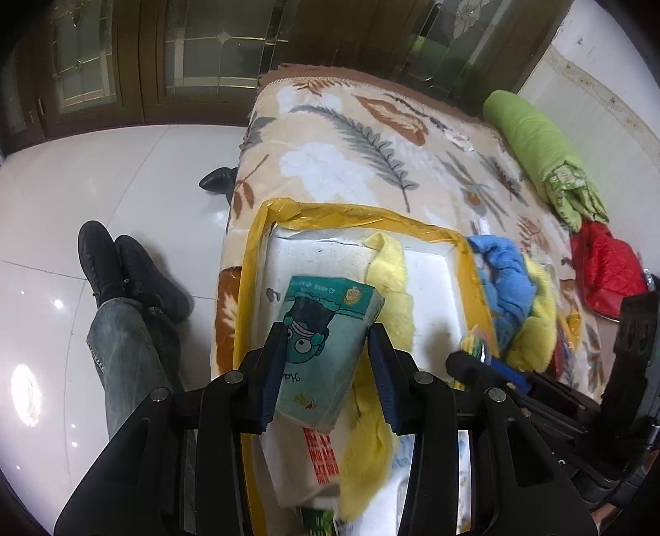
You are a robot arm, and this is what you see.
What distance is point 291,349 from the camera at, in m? 0.118 metres, roughly.
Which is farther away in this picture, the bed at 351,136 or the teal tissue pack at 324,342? The farther one is the bed.
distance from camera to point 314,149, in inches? About 10.8 inches from the camera.
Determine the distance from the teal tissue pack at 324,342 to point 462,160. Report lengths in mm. The distance is about 444 millimetres.
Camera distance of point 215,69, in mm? Its depth is about 693 millimetres.
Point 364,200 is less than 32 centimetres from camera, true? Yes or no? Yes
